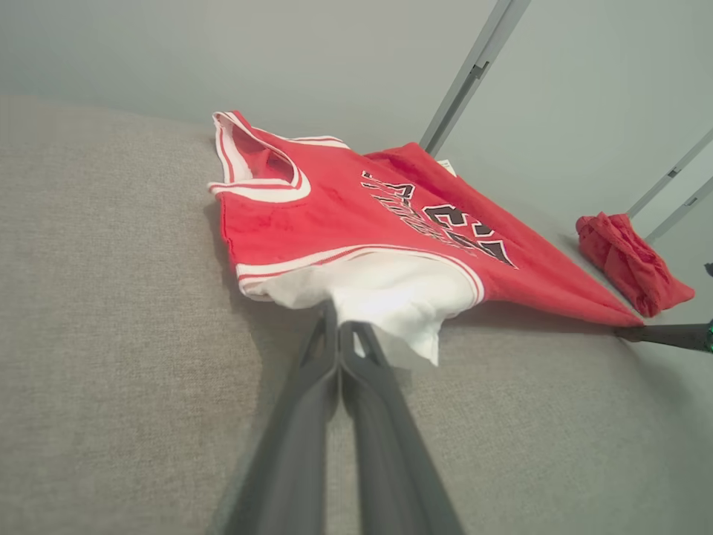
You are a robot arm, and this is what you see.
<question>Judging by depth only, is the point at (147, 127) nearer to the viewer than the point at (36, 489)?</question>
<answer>No</answer>
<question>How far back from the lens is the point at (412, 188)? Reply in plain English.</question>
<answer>Depth: 41.1 cm.</answer>
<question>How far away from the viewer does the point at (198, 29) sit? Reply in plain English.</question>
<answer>Roughly 52.9 cm from the viewpoint.</answer>
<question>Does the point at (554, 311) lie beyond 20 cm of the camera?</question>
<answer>Yes</answer>
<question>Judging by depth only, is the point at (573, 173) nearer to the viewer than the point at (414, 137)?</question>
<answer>No</answer>
